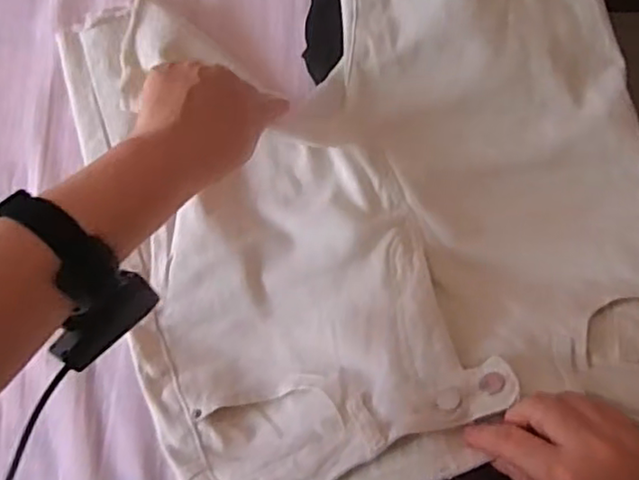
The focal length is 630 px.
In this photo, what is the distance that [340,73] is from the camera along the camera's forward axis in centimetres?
55.0

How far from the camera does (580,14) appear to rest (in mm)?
557

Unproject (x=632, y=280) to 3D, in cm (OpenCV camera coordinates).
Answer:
(23.9, 3.0, 46.8)

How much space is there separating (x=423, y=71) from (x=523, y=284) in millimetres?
201

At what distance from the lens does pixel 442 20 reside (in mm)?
537

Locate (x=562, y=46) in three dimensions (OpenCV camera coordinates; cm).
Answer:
(21.8, -17.3, 54.7)

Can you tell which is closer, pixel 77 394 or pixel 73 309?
pixel 73 309

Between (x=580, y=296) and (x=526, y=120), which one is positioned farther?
(x=526, y=120)

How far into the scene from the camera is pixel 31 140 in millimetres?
599

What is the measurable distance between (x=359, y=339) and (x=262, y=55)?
0.281 meters

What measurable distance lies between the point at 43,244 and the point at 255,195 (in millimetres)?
225

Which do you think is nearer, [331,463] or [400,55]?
[331,463]

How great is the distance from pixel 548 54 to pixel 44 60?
0.465 metres

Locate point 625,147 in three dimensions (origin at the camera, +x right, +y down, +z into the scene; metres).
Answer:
(0.263, -0.079, 0.525)

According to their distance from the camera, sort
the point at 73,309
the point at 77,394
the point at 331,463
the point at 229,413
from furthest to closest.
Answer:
the point at 77,394
the point at 229,413
the point at 331,463
the point at 73,309

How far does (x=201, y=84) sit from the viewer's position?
0.453 metres

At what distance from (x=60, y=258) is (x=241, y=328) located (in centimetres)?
20.1

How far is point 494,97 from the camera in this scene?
1.752 feet

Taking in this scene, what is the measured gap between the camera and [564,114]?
21.09 inches

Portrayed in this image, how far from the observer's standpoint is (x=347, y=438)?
437mm

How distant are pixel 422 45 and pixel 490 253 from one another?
19.0cm

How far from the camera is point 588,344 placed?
1.434 ft

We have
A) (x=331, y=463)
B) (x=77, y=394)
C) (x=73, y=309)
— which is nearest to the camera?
(x=73, y=309)
